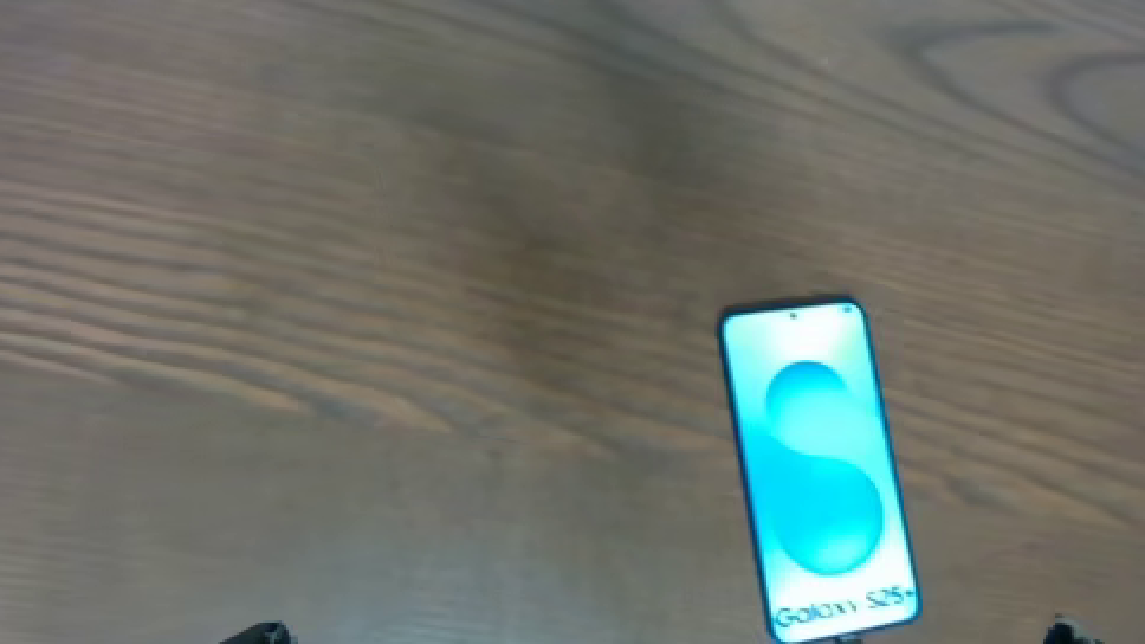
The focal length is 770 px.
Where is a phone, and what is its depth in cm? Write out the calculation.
Position in the image: (796, 344)
Opposite edges: (785, 302), (848, 632)
Size in the image = sqrt((848 - 785)**2 + (632 - 302)**2) = 336 px
True size ~ 15.8 cm
Distance = focal length * true size / size in the image = 770 * 15.8 / 336 = 36.2 cm
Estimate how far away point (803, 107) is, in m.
0.403
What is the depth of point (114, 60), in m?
0.340
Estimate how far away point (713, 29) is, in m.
0.400
